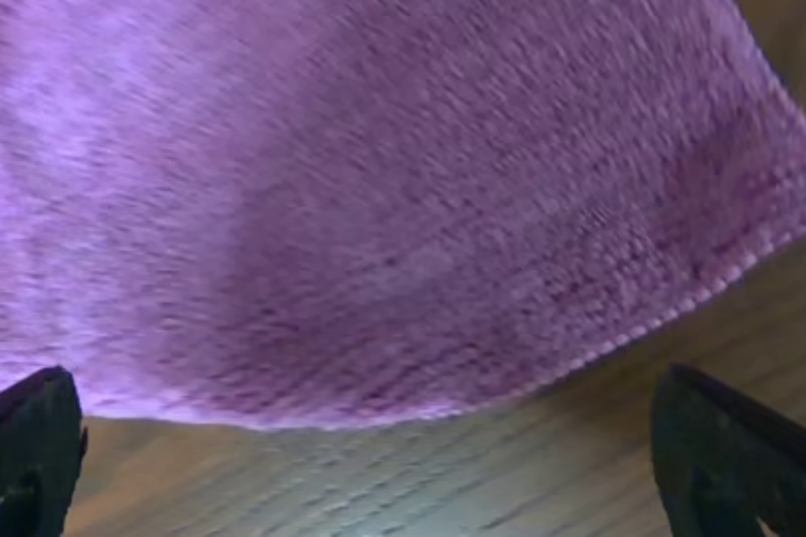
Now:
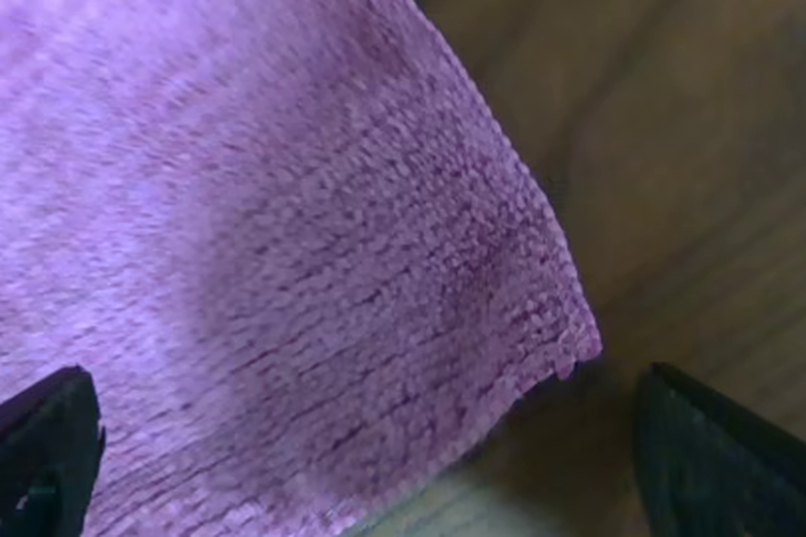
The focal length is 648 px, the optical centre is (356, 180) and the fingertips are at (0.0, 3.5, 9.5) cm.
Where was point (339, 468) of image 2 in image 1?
[562, 318]
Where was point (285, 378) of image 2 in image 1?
[497, 238]
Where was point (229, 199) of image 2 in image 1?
[445, 65]
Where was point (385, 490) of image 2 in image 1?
[616, 335]
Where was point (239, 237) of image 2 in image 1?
[458, 102]
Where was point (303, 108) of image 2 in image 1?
out of view
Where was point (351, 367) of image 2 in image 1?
[568, 229]
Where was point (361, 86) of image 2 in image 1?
out of view
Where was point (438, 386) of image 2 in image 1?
[668, 246]
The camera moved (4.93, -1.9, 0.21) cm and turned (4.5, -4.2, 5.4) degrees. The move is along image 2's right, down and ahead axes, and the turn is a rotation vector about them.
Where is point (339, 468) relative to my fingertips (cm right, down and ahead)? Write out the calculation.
Match in image 1: (562, 318)
Lens distortion: small
With the camera's turn undone = (562, 318) rotated by (-4.5, 4.2, -5.4) degrees = (635, 353)
Disparity in x = 635 − 339 = 296 px
Pixels from centre = 635 − 356 = 279 px
Depth = (focal length × move right − pixels from centre × move ahead) ÷ disparity = (648 × 4.93 − 279 × 0.21) ÷ 296 = (3194.64 − 58.59) ÷ 296 = 3136.05 ÷ 296 = 10.6 cm
Right of the camera = (x − centre x) × depth ÷ focal length = (339 − 356) × 10.6 ÷ 648 = -0.3 cm
Down from the camera = (y − centre y) × depth ÷ focal length = (468 − 180) × 10.6 ÷ 648 = 4.7 cm
Offset = (right, down, depth) − fingertips = (-0.3, 4.7, 10.6) − (0.0, 3.5, 9.5) = (-0.3, 1.2, 1.1) cm
Between the fingers? maybe
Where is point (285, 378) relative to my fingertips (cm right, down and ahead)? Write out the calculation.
Match in image 1: (497, 238)
Lens distortion: small
With the camera's turn undone = (497, 238) rotated by (-4.5, 4.2, -5.4) degrees = (557, 275)
Disparity in x = 557 − 285 = 272 px
Pixels from centre = 557 − 356 = 201 px
Depth = (focal length × move right − pixels from centre × move ahead) ÷ disparity = (648 × 4.93 − 201 × 0.21) ÷ 272 = (3194.64 − 42.21) ÷ 272 = 3152.43 ÷ 272 = 11.6 cm
Right of the camera = (x − centre x) × depth ÷ focal length = (285 − 356) × 11.6 ÷ 648 = -1.3 cm
Down from the camera = (y − centre y) × depth ÷ focal length = (378 − 180) × 11.6 ÷ 648 = 3.5 cm
Offset = (right, down, depth) − fingertips = (-1.3, 3.5, 11.6) − (0.0, 3.5, 9.5) = (-1.3, 0.0, 2.1) cm
Between the fingers? no
